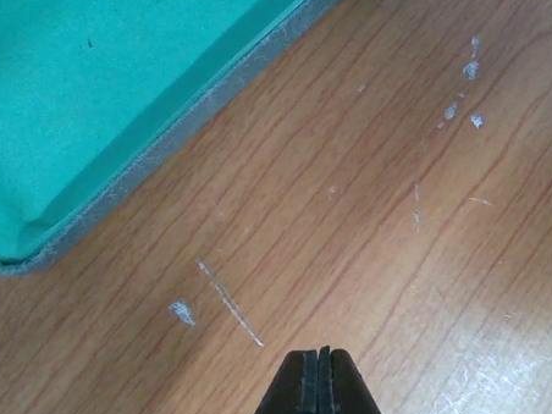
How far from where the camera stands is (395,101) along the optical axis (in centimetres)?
14.6

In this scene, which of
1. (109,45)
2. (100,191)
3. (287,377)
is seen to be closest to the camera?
(287,377)

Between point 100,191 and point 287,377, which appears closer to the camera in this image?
point 287,377

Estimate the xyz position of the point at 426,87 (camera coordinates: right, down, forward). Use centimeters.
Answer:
(4.8, -3.8, 14.8)

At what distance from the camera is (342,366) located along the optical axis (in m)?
0.082

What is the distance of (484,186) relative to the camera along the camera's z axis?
0.480 ft

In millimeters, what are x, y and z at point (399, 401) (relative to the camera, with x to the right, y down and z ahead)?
(36, 56, 136)

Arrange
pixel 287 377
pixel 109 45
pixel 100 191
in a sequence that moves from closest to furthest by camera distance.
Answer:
1. pixel 287 377
2. pixel 100 191
3. pixel 109 45

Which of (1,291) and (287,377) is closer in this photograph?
(287,377)

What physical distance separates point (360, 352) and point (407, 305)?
1.9 cm

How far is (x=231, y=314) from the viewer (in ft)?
0.440

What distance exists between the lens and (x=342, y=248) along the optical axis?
13.9 cm

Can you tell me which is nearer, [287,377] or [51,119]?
[287,377]

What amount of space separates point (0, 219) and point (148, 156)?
0.140 feet

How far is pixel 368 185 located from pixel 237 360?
6.3 centimetres

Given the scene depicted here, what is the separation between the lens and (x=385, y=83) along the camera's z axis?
0.481 ft

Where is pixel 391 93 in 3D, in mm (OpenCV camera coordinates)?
(36, -35, 146)

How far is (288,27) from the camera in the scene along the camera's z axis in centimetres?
13.0

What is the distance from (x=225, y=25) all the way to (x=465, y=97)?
78 mm

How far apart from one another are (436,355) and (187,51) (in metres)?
0.115

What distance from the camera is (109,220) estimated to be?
13.4 cm

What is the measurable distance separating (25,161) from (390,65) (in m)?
0.108

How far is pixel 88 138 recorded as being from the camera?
13.3 centimetres
